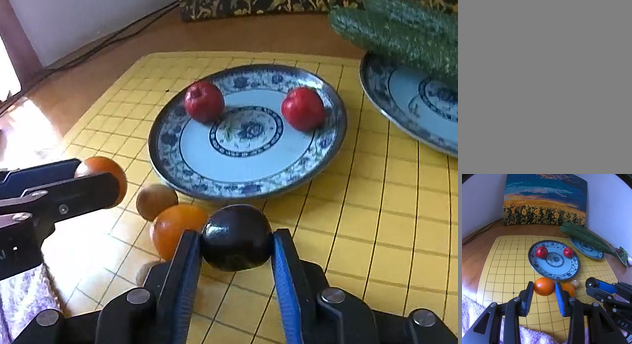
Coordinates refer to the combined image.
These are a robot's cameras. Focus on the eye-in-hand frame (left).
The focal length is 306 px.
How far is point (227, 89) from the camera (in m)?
0.26
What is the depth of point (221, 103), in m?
0.23
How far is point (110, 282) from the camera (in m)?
0.18
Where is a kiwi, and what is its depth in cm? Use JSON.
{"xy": [156, 201], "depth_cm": 18.6}
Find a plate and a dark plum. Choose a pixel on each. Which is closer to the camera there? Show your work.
Plate: pixel (329, 144), depth ≈ 19.3 cm
Dark plum: pixel (236, 243), depth ≈ 11.1 cm
Comparison: 11.1 < 19.3
Closer to the camera: dark plum
